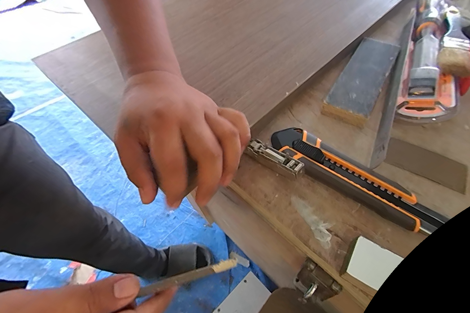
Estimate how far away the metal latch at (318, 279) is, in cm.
24.8
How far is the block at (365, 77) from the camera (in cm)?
32.8
